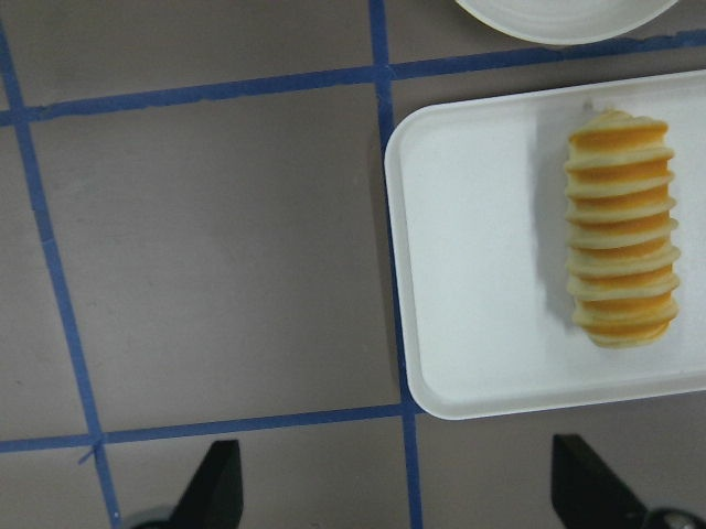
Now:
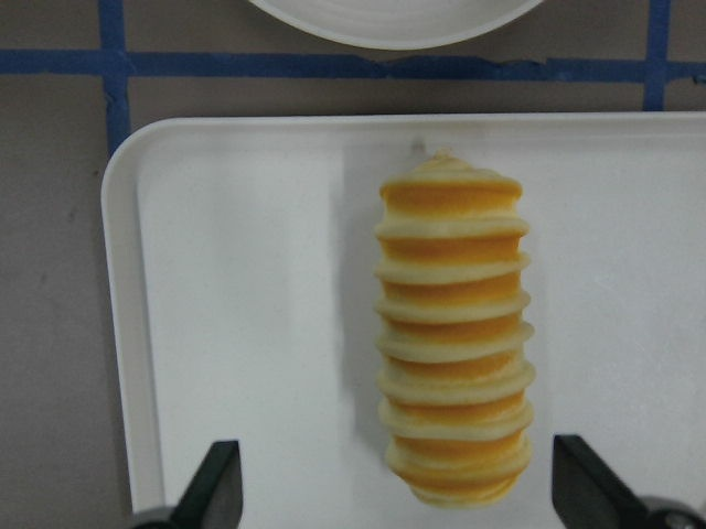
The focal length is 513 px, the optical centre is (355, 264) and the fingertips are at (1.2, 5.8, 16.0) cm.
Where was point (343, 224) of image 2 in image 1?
[536, 164]
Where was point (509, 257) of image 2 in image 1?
[662, 173]
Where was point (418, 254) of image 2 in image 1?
[603, 177]
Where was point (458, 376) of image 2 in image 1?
[631, 255]
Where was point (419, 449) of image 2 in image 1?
[603, 307]
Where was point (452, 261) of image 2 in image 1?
[627, 179]
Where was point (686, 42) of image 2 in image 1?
out of view
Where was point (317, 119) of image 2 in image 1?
[520, 95]
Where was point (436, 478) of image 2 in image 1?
[616, 326]
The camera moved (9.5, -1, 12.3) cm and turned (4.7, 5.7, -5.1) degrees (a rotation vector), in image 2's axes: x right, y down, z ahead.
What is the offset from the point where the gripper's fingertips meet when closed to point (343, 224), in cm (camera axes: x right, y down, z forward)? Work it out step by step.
In image 1: (536, 164)
Lens distortion: small
Without the rotation = (536, 164) rotated by (-4.7, -5.7, 5.1) degrees = (485, 223)
Disparity in x = 485 - 343 = 142 px
Pixels from centre = 485 - 355 = 130 px
Depth = (focal length · move right - pixels from centre · move ahead) / disparity = (513 · 9.5 - 130 · 12.3) / 142 = (4873.5 - 1599) / 142 = 3274.5 / 142 = 23.1 cm
Right of the camera = (x - centre x) · depth / focal length = (343 - 355) · 23.1 / 513 = -0.5 cm
Down from the camera = (y - centre y) · depth / focal length = (224 - 264) · 23.1 / 513 = -1.8 cm
Offset = (right, down, depth) - fingertips = (-0.5, -1.8, 23.1) - (1.2, 5.8, 16.0) = (-1.7, -7.6, 7.1) cm
Between the fingers? no
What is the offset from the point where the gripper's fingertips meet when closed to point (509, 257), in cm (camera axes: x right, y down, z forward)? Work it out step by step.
In image 1: (662, 173)
Lens distortion: small
Without the rotation = (662, 173) rotated by (-4.7, -5.7, 5.1) degrees = (599, 243)
Disparity in x = 599 - 509 = 90 px
Pixels from centre = 599 - 355 = 244 px
Depth = (focal length · move right - pixels from centre · move ahead) / disparity = (513 · 9.5 - 244 · 12.3) / 90 = (4873.5 - 3001.2) / 90 = 1872.3 / 90 = 20.8 cm
Right of the camera = (x - centre x) · depth / focal length = (509 - 355) · 20.8 / 513 = 6.2 cm
Down from the camera = (y - centre y) · depth / focal length = (257 - 264) · 20.8 / 513 = -0.3 cm
Offset = (right, down, depth) - fingertips = (6.2, -0.3, 20.8) - (1.2, 5.8, 16.0) = (5.0, -6.1, 4.8) cm
Between the fingers? no
